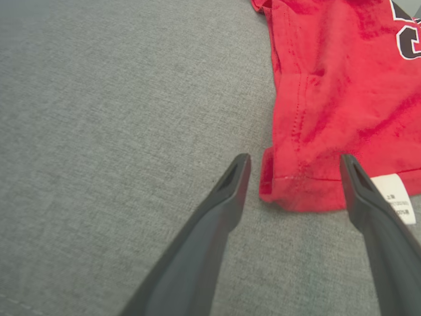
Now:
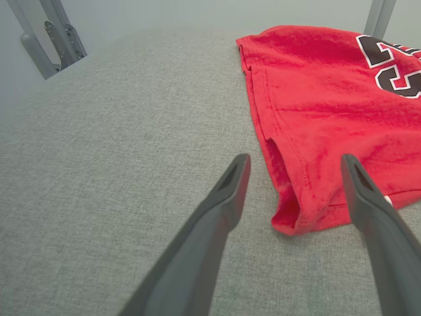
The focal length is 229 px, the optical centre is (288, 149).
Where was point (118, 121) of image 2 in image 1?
[145, 42]
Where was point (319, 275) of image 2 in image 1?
[363, 277]
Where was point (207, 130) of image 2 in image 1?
[250, 77]
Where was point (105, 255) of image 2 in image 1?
[109, 199]
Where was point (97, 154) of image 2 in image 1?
[115, 74]
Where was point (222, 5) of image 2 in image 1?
out of view
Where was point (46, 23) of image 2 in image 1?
out of view
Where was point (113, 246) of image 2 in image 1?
[122, 191]
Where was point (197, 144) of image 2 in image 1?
[236, 90]
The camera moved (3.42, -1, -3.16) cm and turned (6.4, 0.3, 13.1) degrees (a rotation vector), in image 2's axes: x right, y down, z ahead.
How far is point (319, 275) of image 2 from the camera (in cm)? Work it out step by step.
Same point in image 1: (363, 277)
Lens distortion: small
Without the rotation = (363, 277) rotated by (-6.4, -0.3, -13.1) degrees = (399, 290)
Parallax in x = 399 − 319 = 80 px
Pixels from centre = 399 − 288 = 111 px
Depth = (focal length × move right − pixels from centre × move ahead) ÷ parallax = (229 × 3.42 − 111 × (-3.16)) ÷ 80 = (783.18 − (-350.76)) ÷ 80 = 1133.94 ÷ 80 = 14.2 cm
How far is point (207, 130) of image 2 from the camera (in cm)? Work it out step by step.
Same point in image 1: (250, 77)
Lens distortion: small
Without the rotation = (250, 77) rotated by (-6.4, -0.3, -13.1) degrees = (238, 114)
Parallax in x = 238 − 207 = 31 px
Pixels from centre = 238 − 288 = -50 px
Depth = (focal length × move right − pixels from centre × move ahead) ÷ parallax = (229 × 3.42 − (-50) × (-3.16)) ÷ 31 = (783.18 − 158) ÷ 31 = 625.18 ÷ 31 = 20.2 cm
